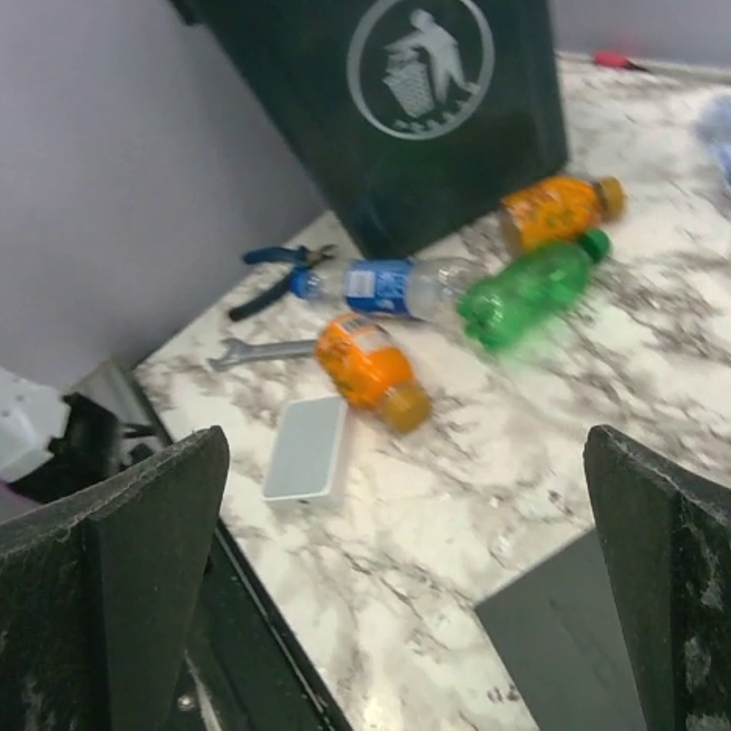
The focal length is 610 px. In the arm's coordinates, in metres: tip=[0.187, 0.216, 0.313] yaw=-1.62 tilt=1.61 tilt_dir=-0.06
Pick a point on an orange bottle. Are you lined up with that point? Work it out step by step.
Orange bottle: at (368, 368)
Where the gripper would land if it went straight down: (586, 708)
Offset right in the image ≈ -0.132 m
Offset up in the image ≈ 0.263 m
Image right, in the arm's axes = (cos(yaw), sin(yaw)) = (cos(-1.62), sin(-1.62)) = (-0.049, -0.999)
Image up, in the arm's axes = (-sin(yaw), cos(yaw)) = (0.999, -0.049)
Move = offset right · image right + offset up · image up = -0.132 · (-0.049, -0.999) + 0.263 · (0.999, -0.049) = (0.269, 0.119) m
New position = tip + move = (0.187, 0.216) + (0.269, 0.119) = (0.456, 0.335) m
Distance to move = √(0.269² + 0.119²) = 0.294 m
Lined up (within 0.02 m)? 0.294 ≥ 0.02, so no
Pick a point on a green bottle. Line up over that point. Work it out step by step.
Green bottle: at (544, 279)
Where the gripper would land if it went straight down: (586, 708)
Offset right in the image ≈ 0.027 m, ignoring height (the point only appears left of the landing spot because of the viewpoint)
Offset up in the image ≈ 0.321 m
Image right, in the arm's axes = (cos(yaw), sin(yaw)) = (cos(-1.62), sin(-1.62)) = (-0.049, -0.999)
Image up, in the arm's axes = (-sin(yaw), cos(yaw)) = (0.999, -0.049)
Move = offset right · image right + offset up · image up = 0.027 · (-0.049, -0.999) + 0.321 · (0.999, -0.049) = (0.319, -0.043) m
New position = tip + move = (0.187, 0.216) + (0.319, -0.043) = (0.506, 0.173) m
Distance to move = √(0.319² + (-0.043)²) = 0.322 m
Already lined up (within 0.02 m)? 0.322 ≥ 0.02, so no
